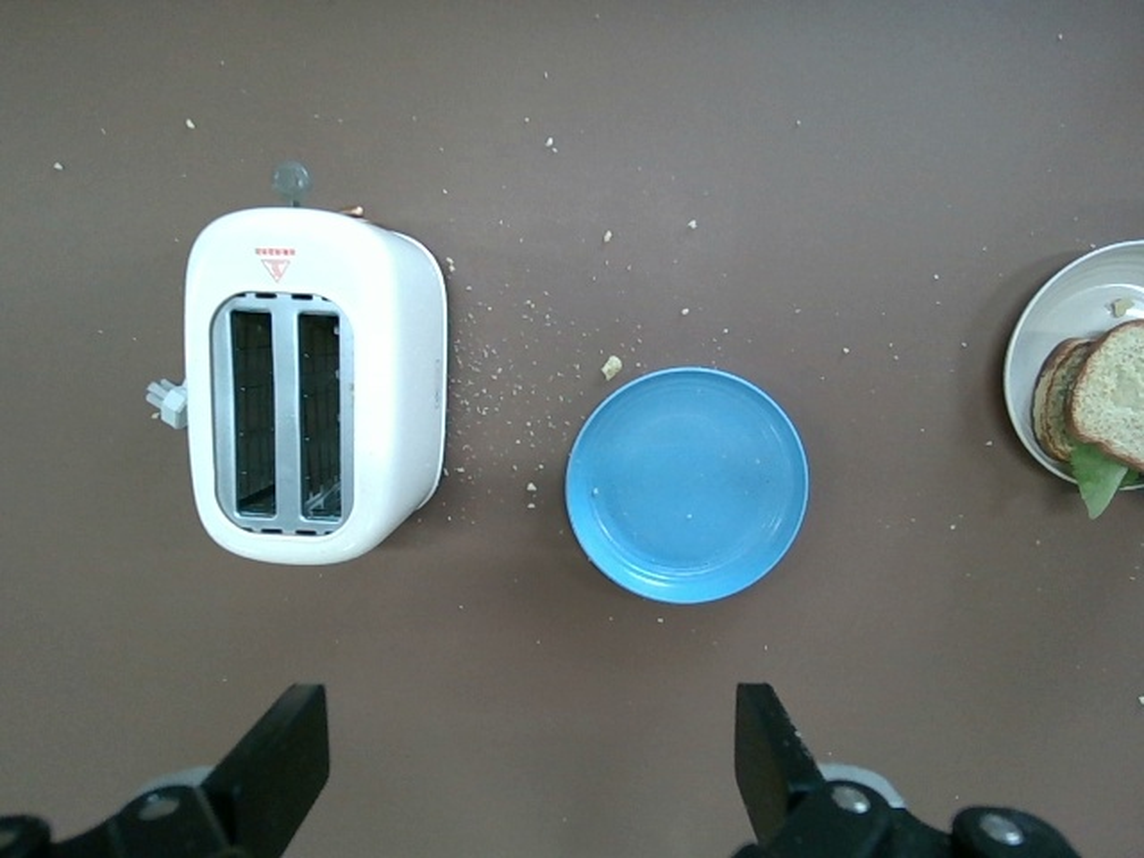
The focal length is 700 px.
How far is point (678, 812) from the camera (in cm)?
63.8
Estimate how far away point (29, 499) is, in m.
0.60
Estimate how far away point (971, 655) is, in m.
0.61
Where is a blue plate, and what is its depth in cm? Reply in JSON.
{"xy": [689, 478], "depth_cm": 58.0}
